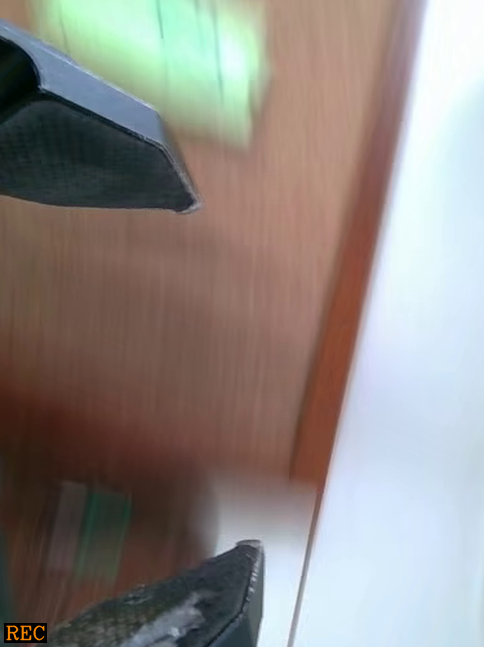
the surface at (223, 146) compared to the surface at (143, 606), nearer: The surface at (143, 606)
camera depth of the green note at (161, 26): 16.5 centimetres
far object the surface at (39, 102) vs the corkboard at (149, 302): The corkboard at (149, 302)
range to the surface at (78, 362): 14.0 centimetres
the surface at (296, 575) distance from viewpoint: 18.4 centimetres
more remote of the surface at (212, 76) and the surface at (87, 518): The surface at (212, 76)
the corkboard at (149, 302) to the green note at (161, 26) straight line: 9.2 centimetres
